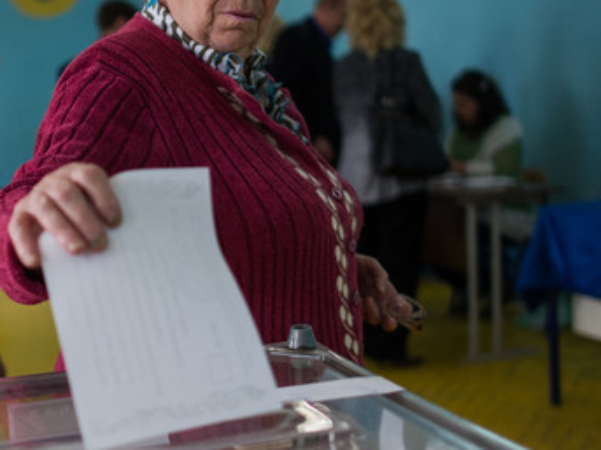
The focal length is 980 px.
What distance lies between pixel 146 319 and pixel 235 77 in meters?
0.68

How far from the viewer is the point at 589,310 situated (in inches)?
155

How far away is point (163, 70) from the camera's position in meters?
1.20

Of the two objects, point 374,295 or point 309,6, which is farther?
point 309,6

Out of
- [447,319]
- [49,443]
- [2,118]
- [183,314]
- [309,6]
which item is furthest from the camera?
[2,118]

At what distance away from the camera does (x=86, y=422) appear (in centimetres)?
61

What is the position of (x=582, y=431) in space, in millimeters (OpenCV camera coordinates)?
(967, 719, 3597)

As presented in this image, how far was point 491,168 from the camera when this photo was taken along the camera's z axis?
16.6 feet

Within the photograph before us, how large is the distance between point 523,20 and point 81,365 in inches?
201

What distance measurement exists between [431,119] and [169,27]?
131 inches

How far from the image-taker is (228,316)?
0.69m

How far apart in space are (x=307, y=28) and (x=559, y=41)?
4.46ft

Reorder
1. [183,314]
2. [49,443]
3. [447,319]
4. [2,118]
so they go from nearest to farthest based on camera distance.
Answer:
[183,314], [49,443], [447,319], [2,118]

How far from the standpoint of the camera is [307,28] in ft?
15.3

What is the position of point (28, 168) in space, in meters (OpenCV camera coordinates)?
(-0.28, -0.06, 0.99)

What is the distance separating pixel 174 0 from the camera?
1285 millimetres

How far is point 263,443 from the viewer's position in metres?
0.82

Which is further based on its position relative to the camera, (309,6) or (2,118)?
(2,118)

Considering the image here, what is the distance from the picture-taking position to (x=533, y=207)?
16.7 ft

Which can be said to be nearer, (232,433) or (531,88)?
(232,433)

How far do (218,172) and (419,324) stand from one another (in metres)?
0.39

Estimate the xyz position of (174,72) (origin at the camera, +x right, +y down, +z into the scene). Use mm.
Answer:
(-157, -190, 1211)

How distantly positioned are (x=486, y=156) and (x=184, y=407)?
472 cm
